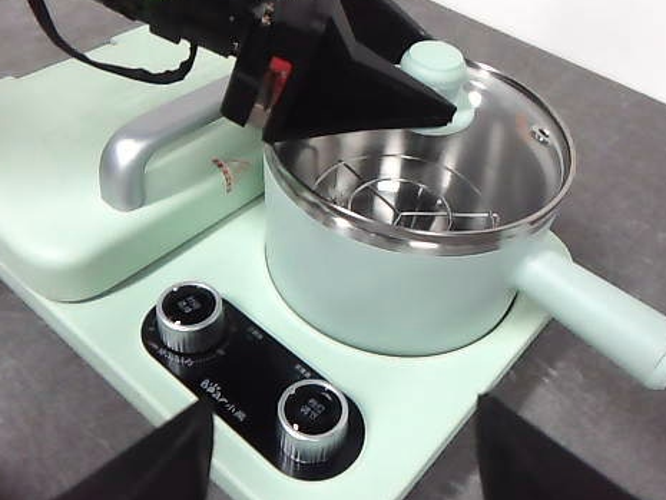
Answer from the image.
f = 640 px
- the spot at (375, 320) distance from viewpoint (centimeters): 32.4
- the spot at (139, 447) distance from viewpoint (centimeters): 10.0
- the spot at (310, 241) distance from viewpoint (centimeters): 31.1
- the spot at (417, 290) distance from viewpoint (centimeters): 30.4
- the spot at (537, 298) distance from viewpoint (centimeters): 31.6
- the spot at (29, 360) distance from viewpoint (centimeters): 38.6
